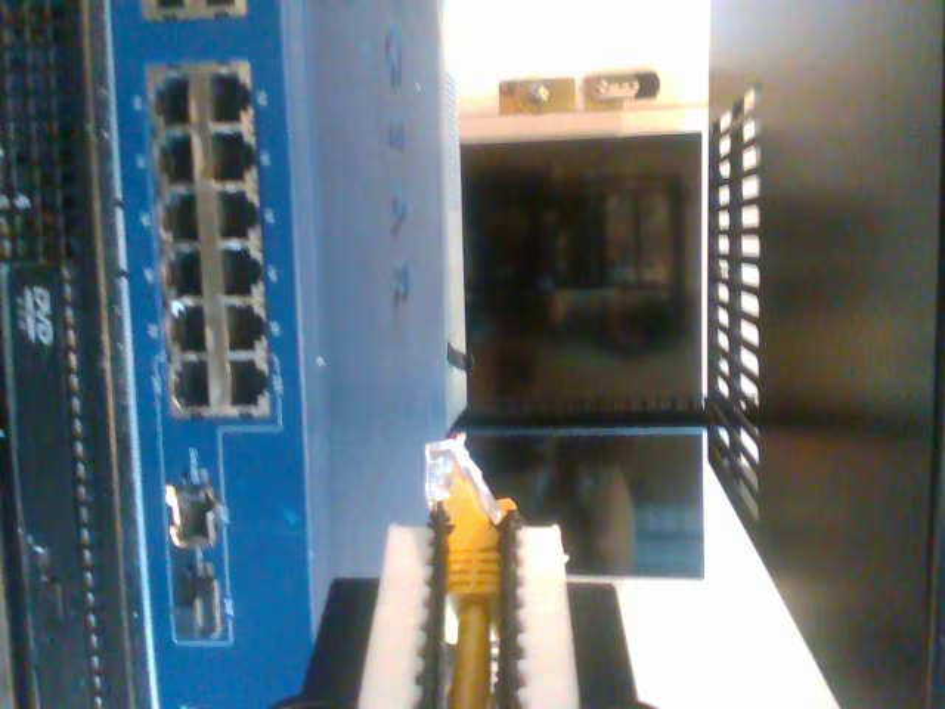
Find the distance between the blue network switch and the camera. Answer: 22.3 cm
